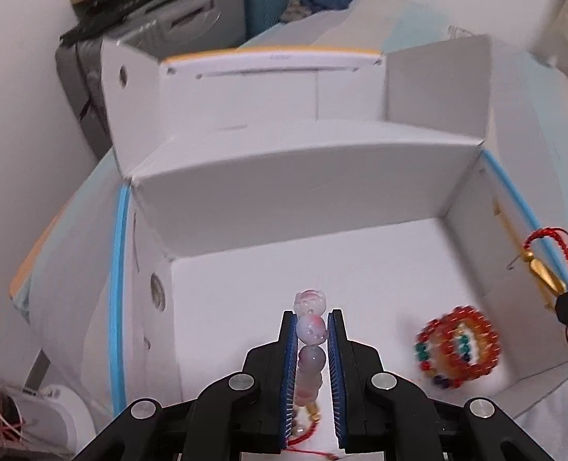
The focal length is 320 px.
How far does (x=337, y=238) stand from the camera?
340 mm

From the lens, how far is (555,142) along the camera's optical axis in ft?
1.676

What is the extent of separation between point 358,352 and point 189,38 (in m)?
0.713

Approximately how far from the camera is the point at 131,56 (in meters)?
0.258

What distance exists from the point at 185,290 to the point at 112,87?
0.201 metres

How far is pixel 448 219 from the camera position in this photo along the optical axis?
0.352 metres

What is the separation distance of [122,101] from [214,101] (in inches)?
8.16

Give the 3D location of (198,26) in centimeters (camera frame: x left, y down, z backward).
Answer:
(20.0, -46.0, -59.0)

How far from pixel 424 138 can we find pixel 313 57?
0.248 meters

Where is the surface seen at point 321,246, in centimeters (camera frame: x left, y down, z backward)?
(-3.9, 1.7, -33.4)

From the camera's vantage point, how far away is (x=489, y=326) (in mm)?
259

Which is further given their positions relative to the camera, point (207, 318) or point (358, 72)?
point (358, 72)

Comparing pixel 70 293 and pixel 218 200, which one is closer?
pixel 218 200

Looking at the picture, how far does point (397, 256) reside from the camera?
0.328m

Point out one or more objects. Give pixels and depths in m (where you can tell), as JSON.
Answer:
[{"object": "cord bracelet", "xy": [546, 249]}, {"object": "open white box", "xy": [304, 198], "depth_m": 0.290}, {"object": "pink bead bracelet", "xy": [311, 332]}]

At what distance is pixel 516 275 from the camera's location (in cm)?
24.2

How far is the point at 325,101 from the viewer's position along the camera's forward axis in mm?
452

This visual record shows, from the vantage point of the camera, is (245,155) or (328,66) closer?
(245,155)
